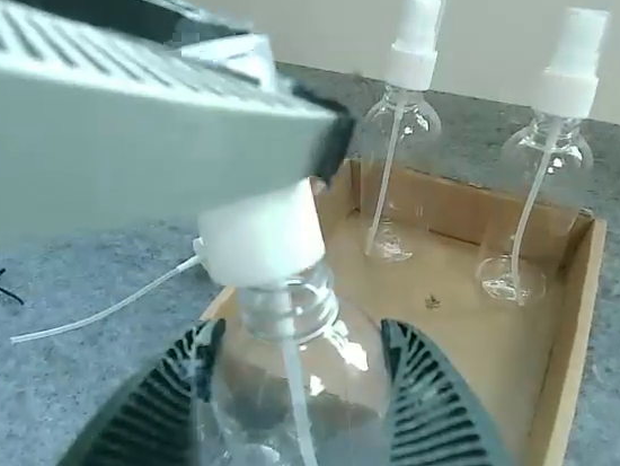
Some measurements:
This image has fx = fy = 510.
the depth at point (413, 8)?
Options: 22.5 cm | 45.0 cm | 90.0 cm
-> 22.5 cm
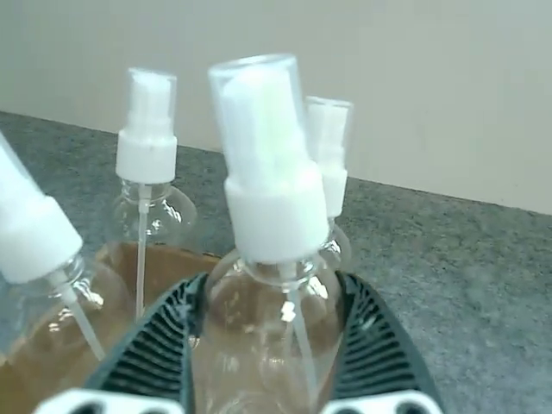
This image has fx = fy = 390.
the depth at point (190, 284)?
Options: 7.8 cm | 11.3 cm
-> 11.3 cm
